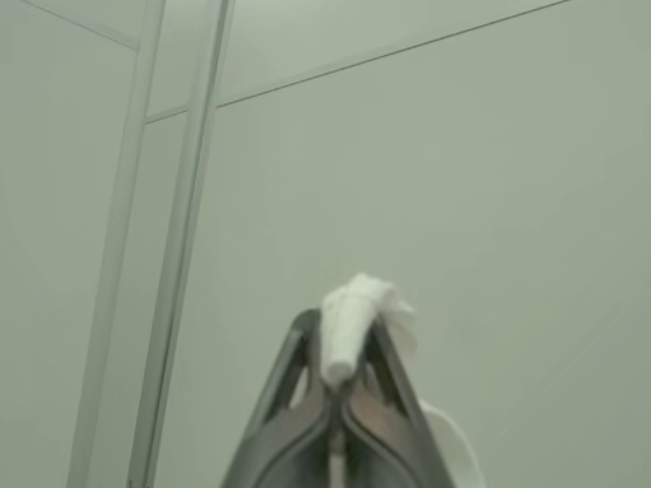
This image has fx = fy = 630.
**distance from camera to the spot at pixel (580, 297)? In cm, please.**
59.9

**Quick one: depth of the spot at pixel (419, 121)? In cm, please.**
74.1

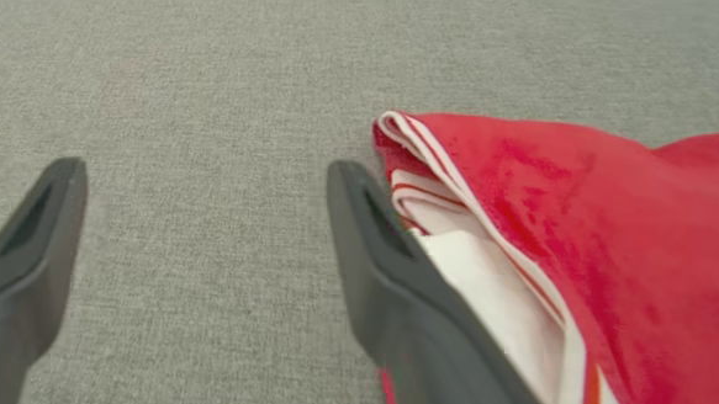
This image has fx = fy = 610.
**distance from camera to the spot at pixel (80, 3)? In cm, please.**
35.3

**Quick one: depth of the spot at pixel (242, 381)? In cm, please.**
18.0

